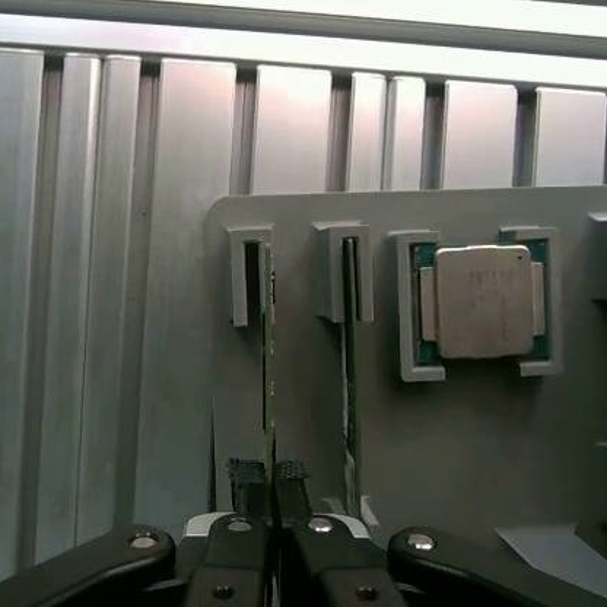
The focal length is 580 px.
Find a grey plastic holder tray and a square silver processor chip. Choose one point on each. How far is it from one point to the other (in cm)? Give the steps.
Grey plastic holder tray: at (482, 450), depth: about 23.5 cm
Square silver processor chip: at (482, 279), depth: about 22.0 cm
Difference across the image: about 7.1 cm
Depth difference = 23.5 - 22.0 = 1.5 cm
Total distance = sqrt(difference across the image^2 + depth difference^2) = sqrt(7.1^2 + 1.5^2) = 7.3 cm
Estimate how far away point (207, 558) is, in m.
0.10
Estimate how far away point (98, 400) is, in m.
0.24
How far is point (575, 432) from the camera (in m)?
0.24
